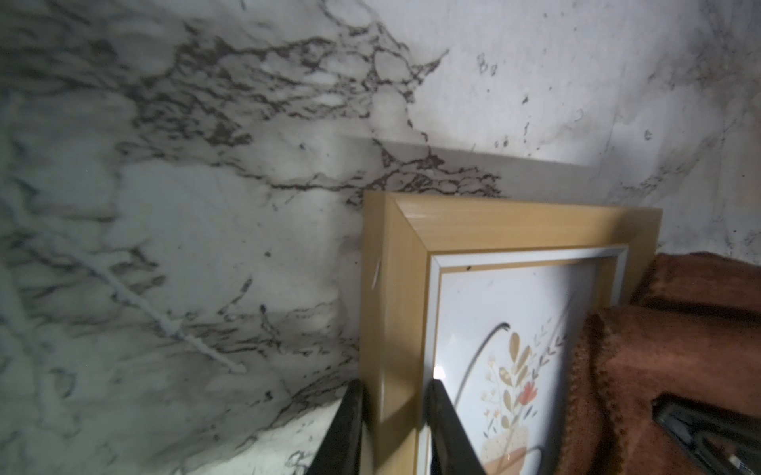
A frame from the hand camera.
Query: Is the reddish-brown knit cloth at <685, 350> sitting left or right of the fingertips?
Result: Right
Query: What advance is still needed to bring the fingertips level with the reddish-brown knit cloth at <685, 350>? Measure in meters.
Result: 0.013 meters
